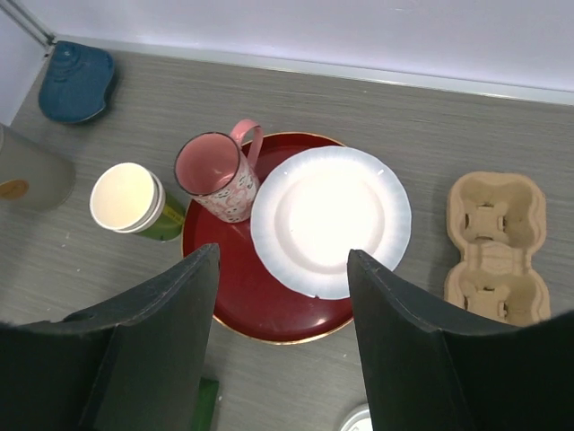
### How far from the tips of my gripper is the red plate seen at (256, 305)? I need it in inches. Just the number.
14

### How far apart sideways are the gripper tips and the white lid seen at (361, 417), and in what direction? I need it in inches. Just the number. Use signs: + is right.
+3

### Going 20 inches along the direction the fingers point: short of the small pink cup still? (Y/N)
N

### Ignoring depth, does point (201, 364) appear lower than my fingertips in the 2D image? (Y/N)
Y

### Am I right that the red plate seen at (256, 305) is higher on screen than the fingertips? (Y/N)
N

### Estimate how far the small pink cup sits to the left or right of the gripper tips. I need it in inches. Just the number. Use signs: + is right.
-4

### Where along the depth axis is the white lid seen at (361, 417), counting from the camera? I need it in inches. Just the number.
16

